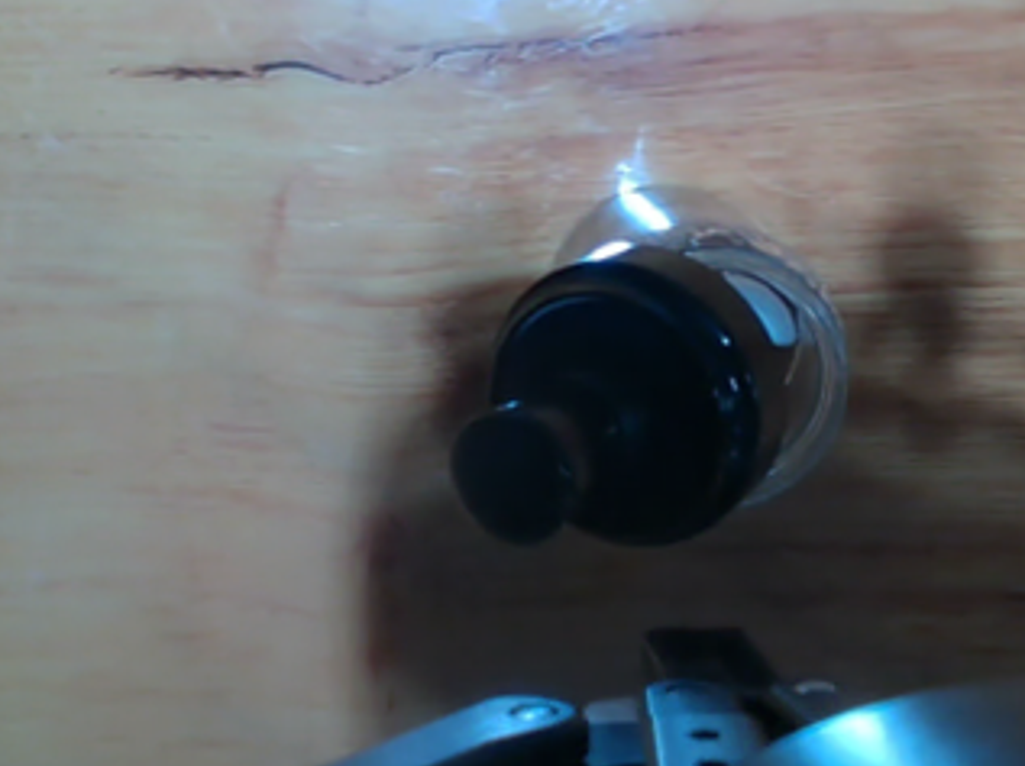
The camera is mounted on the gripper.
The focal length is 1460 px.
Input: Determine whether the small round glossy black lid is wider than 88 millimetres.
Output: No
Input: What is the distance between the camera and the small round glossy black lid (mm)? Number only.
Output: 292
